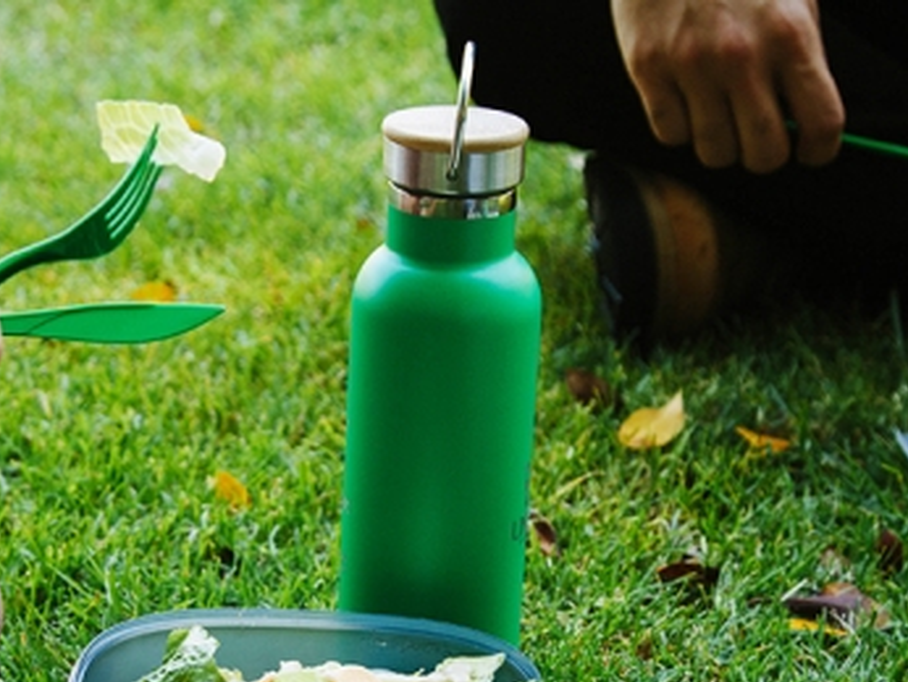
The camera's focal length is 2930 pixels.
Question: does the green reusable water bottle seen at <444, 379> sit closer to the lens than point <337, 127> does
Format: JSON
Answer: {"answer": true}

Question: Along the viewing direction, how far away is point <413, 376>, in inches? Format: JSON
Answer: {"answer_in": 45.0}

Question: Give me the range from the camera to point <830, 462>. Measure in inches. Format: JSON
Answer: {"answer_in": 56.3}

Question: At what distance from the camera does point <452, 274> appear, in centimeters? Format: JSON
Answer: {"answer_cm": 113.2}

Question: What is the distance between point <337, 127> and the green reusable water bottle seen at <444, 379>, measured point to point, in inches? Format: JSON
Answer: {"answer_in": 31.0}

